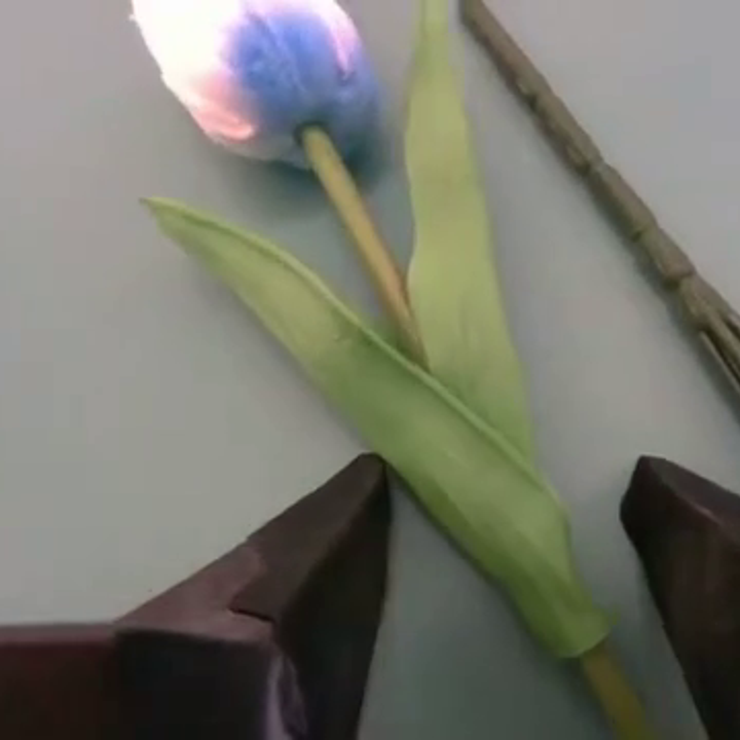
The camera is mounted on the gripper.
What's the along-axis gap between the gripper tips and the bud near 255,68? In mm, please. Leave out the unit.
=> 16
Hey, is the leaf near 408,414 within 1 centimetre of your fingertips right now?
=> no
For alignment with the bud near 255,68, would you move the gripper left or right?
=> left
